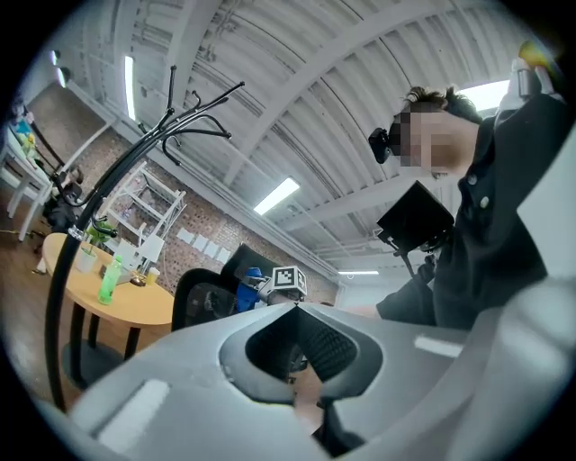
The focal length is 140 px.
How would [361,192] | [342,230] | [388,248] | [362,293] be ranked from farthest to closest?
1. [362,293]
2. [342,230]
3. [388,248]
4. [361,192]

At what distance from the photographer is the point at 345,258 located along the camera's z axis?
11.946ft

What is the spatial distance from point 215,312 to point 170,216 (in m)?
2.652

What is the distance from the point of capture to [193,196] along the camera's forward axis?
2.488 m

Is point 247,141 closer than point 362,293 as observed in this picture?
Yes

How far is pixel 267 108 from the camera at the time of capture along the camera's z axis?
1188 millimetres

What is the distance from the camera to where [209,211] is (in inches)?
104.62

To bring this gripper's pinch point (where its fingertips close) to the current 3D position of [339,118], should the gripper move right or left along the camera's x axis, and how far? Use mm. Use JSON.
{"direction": "right", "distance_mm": 566}

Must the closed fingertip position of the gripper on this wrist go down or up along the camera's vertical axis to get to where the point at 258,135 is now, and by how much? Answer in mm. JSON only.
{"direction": "up", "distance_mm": 1309}

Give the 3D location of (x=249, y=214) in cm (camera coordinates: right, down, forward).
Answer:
(-91.2, -40.6, 295.3)

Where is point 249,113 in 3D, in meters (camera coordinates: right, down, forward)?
(-0.569, -1.665, 1.499)

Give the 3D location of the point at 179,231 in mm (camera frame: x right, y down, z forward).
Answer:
(-2162, -21, 2223)

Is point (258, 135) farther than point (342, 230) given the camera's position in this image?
No

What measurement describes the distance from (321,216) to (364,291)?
9.807ft

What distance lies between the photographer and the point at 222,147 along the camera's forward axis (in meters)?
2.091

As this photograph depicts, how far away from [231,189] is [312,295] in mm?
3811

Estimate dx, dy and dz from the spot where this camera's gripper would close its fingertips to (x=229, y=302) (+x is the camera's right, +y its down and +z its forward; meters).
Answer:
(-0.199, 0.165, 0.265)

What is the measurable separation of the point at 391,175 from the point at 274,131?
1.764 meters

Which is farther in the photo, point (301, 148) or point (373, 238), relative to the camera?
point (373, 238)

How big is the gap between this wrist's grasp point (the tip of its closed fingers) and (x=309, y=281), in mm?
4250

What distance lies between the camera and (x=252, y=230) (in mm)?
3221

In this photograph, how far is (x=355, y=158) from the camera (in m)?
1.585

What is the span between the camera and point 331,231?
3.122 meters

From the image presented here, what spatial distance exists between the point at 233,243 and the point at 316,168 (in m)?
2.259

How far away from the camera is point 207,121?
1.675 m

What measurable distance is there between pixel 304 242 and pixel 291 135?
2.849 meters

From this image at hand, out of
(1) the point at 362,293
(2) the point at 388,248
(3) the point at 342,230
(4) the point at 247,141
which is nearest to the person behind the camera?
(4) the point at 247,141
